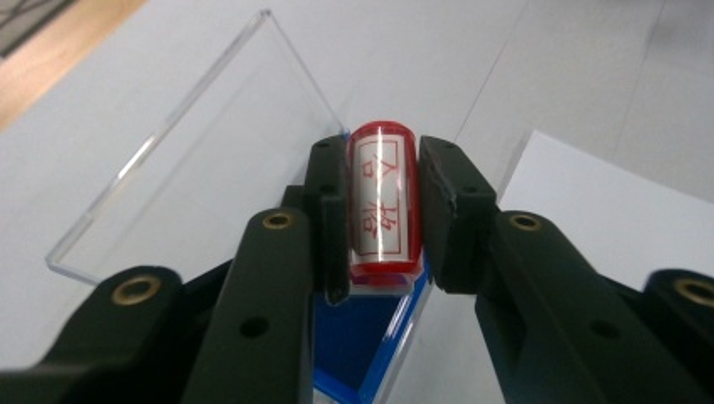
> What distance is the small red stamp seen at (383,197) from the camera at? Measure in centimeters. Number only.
10.4
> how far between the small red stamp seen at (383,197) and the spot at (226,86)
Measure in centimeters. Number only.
21.5
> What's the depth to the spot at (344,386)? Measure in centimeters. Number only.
16.9
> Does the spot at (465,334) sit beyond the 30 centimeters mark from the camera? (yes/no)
No
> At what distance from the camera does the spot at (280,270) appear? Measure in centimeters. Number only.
6.5
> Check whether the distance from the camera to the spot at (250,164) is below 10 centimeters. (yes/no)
No
